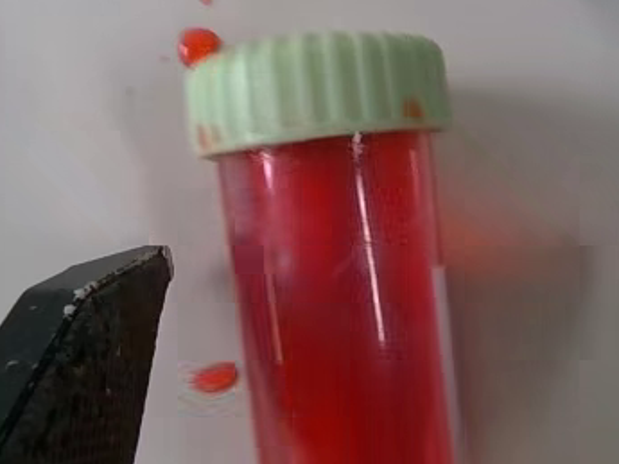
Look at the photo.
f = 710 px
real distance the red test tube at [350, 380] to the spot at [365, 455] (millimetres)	10
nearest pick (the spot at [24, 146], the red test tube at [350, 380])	red test tube at [350, 380]
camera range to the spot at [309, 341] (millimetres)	94
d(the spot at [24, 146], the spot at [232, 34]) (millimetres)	38
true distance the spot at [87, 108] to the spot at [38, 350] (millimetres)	57
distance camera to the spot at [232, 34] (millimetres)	116
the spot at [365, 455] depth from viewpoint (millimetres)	94
